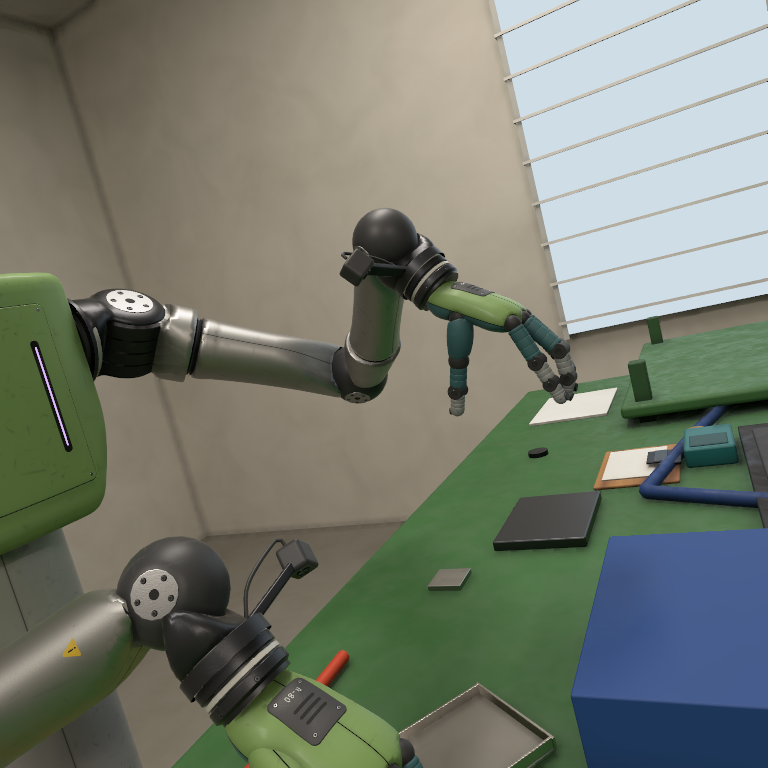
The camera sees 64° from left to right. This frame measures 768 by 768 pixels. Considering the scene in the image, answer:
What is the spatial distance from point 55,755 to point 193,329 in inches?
21.30

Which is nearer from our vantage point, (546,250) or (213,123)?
(546,250)

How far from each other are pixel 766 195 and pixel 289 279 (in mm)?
2257

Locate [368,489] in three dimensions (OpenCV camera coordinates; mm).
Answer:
(-88, 600, 3520)

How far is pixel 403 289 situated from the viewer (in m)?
0.666

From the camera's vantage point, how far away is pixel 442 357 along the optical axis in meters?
3.147

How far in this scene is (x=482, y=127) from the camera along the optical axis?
2812mm

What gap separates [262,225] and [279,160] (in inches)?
14.13

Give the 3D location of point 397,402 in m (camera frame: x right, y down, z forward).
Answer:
(0.072, 0.099, 3.315)

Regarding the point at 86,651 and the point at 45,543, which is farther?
the point at 45,543

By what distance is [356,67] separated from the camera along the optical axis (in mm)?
3001

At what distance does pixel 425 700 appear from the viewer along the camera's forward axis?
64.3 centimetres

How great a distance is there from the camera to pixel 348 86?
304.0cm

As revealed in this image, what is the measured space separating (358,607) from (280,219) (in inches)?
110.98

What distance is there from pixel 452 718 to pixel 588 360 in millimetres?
2446

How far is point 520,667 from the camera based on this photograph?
655 millimetres

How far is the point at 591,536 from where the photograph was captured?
0.914 m

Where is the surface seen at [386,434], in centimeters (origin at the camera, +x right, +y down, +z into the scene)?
(1.4, 27.6, 338.9)

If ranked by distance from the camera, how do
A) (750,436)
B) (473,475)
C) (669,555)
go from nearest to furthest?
(669,555)
(750,436)
(473,475)

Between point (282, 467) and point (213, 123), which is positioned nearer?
point (213, 123)

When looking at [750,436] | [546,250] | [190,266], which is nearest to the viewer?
[750,436]

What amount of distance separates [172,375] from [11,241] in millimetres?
3058

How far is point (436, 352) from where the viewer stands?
3155 mm
